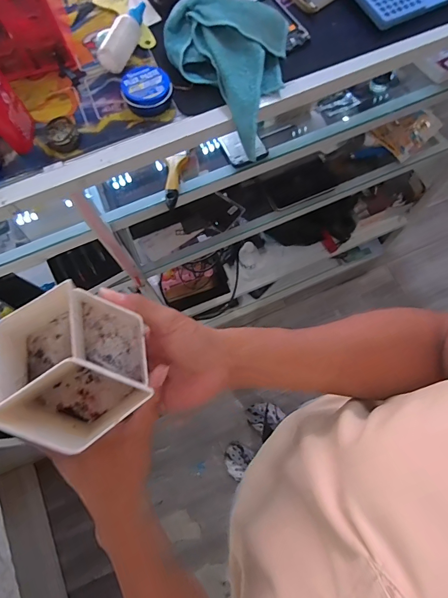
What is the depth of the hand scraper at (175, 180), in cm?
68.4
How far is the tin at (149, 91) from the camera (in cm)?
48.4
